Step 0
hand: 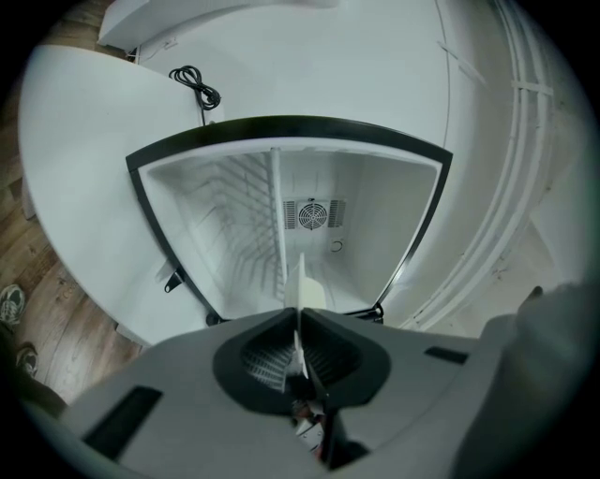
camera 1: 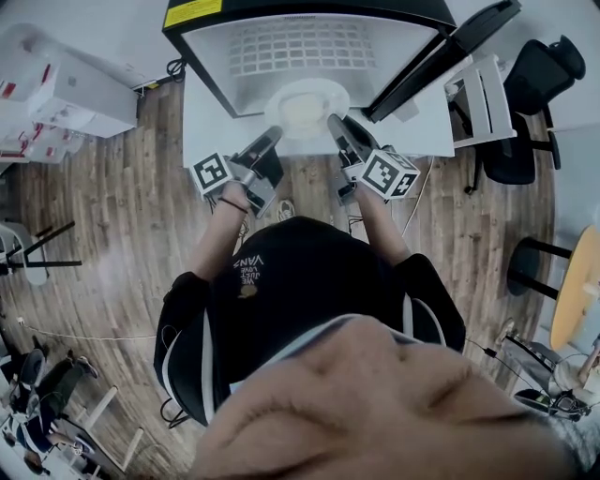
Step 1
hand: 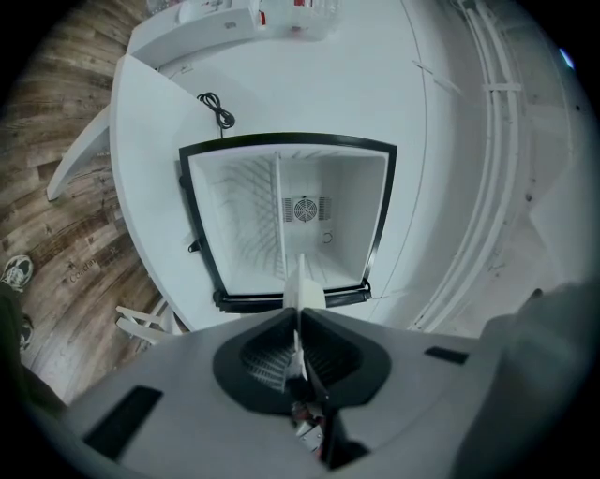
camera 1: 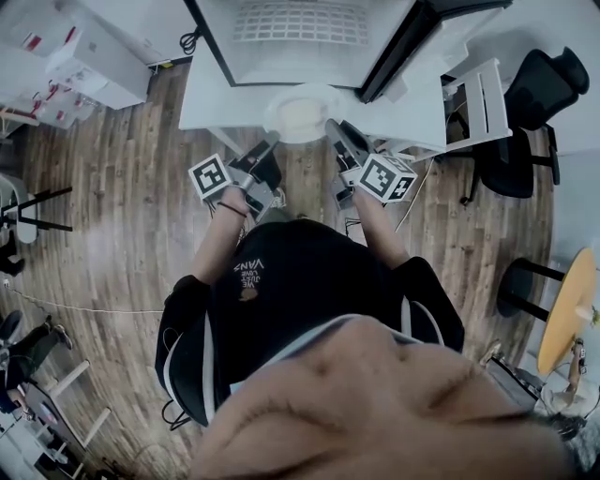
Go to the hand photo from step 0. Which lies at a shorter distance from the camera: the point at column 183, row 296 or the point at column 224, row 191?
point at column 183, row 296

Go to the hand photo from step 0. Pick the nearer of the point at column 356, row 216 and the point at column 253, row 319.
point at column 253, row 319

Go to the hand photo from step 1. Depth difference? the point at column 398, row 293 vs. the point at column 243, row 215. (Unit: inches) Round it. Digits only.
46

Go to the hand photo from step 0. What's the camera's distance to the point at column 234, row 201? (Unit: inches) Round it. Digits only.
14

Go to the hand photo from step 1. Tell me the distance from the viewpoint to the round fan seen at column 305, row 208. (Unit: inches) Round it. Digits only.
20

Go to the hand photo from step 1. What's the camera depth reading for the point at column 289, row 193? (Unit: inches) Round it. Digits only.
19

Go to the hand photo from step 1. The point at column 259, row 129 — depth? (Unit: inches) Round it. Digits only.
20

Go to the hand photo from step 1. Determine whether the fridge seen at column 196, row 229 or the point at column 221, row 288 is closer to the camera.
fridge seen at column 196, row 229

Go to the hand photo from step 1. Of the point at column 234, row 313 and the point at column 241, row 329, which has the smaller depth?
point at column 241, row 329

